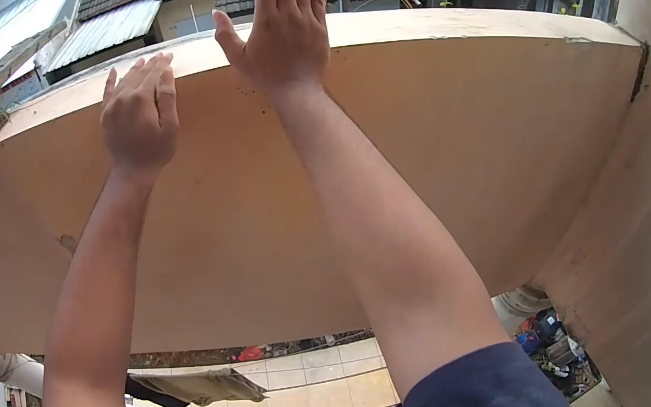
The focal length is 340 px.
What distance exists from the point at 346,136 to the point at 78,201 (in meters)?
0.48

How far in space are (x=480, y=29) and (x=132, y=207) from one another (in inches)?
19.74

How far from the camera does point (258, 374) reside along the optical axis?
3411mm

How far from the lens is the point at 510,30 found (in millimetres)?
398

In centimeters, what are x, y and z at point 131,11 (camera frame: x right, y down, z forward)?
(-671.2, -656.0, 884.5)

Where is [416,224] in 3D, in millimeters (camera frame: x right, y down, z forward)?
(65, 15, 236)

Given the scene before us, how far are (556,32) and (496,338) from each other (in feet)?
1.61

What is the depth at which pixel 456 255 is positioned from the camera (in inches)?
8.86

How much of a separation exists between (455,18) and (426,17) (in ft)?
0.16

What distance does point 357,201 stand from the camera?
263 mm

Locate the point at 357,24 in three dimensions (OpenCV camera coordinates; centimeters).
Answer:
(4.7, -24.6, 41.7)

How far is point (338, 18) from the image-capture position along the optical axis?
442 mm

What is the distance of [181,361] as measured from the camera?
348.4 centimetres

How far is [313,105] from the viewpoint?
1.005 feet

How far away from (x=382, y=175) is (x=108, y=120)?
299mm

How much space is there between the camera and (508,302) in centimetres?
129.4

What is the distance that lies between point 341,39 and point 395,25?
9.7cm

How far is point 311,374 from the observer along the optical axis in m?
3.26
